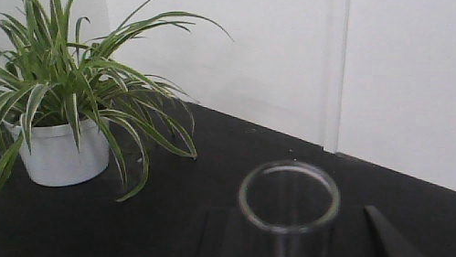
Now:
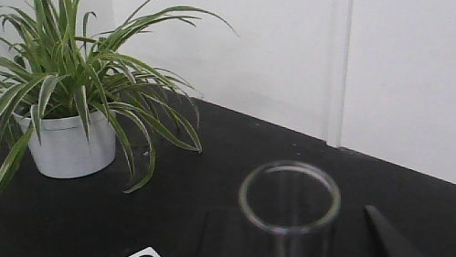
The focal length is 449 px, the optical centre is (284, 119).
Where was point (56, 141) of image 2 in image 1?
[47, 149]
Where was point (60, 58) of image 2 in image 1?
[51, 66]
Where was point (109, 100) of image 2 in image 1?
[100, 107]
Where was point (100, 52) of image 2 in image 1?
[92, 59]
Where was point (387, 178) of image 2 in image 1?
[384, 185]
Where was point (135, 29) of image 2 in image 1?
[129, 35]
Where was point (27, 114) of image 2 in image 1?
[18, 122]
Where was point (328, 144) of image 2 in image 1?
[325, 149]
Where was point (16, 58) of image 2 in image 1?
[8, 65]
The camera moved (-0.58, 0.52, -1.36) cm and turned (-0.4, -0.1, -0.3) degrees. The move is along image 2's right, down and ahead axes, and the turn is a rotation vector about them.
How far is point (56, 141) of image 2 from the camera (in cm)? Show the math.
In image 1: (47, 149)
Lens distortion: small
Without the rotation = (47, 149) rotated by (0.4, 0.1, 0.3) degrees = (48, 145)
Shift in x = 48 - 56 = -8 px, too small to triangulate
Depth by eye: about 77.5 cm
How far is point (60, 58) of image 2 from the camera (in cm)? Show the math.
In image 1: (51, 66)
Lens distortion: small
Without the rotation = (51, 66) rotated by (0.4, 0.1, 0.3) degrees = (52, 62)
Shift in x = 52 - 60 = -8 px, too small to triangulate
Depth by eye: about 76.4 cm
